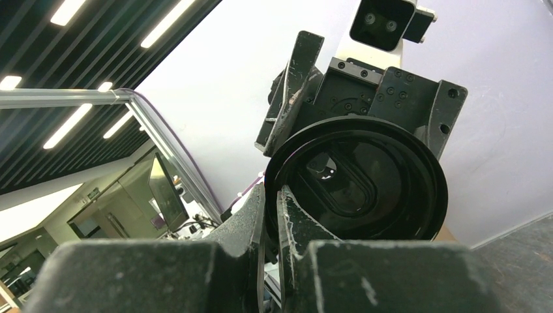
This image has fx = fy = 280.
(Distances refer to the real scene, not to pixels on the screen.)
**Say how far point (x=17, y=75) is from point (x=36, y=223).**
3429 millimetres

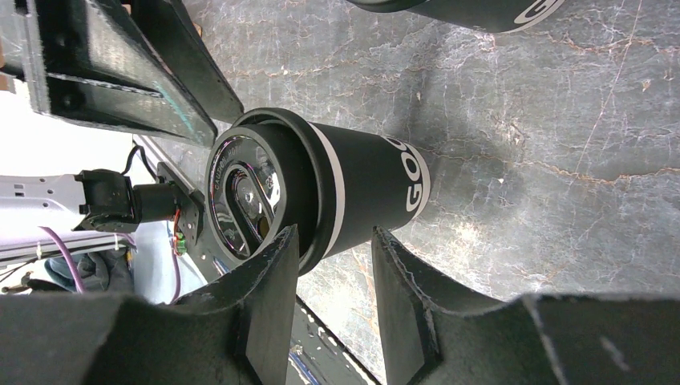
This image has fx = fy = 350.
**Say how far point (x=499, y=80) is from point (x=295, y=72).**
199 millimetres

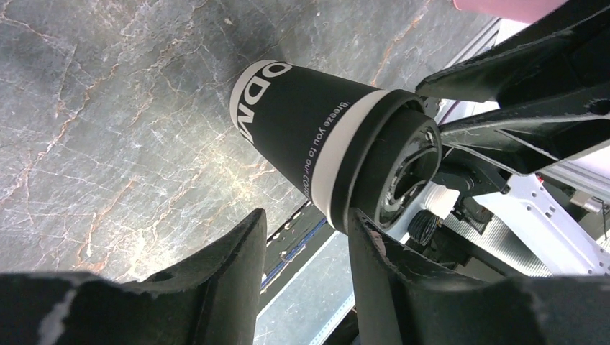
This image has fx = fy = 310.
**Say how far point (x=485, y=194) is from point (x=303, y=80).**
312 millimetres

